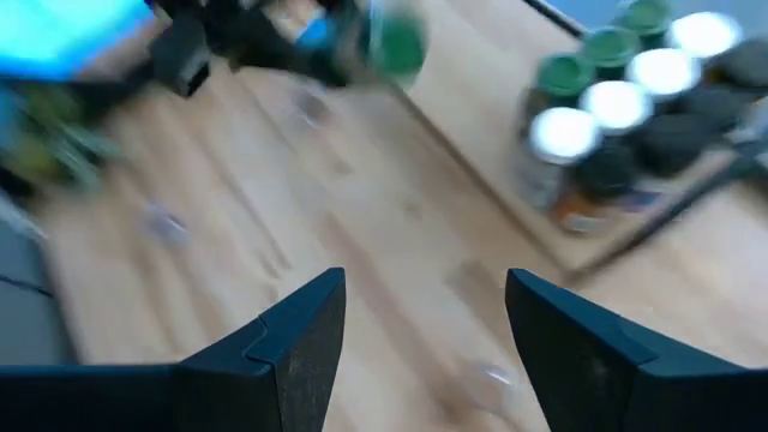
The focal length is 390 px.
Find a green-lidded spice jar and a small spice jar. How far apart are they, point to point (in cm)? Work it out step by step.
Green-lidded spice jar: at (612, 42), depth: about 32.5 cm
Small spice jar: at (617, 101), depth: about 30.5 cm
Difference across the image: about 5.6 cm
Depth difference = 32.5 - 30.5 = 2.0 cm
Total distance = sqrt(difference across the image^2 + depth difference^2) = sqrt(5.6^2 + 2.0^2) = 5.9 cm
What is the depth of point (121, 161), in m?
0.575
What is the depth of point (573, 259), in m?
0.374
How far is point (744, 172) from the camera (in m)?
0.413
